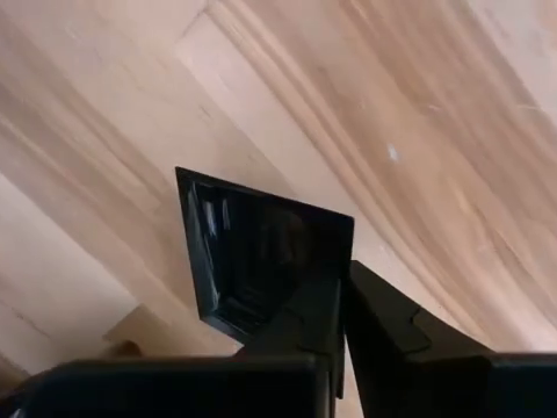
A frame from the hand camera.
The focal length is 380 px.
the small black square plate located at 255,261 camera range:
13.9 cm
pixel 383,224 camera range:
13.1 cm
pixel 2,27 camera range:
13.7 cm
pixel 123,163 camera range:
14.5 cm
pixel 443,20 camera range:
10.5 cm
pixel 420,257 camera range:
13.3 cm
depth of pixel 197,279:
15.1 cm
pixel 269,296 depth:
14.0 cm
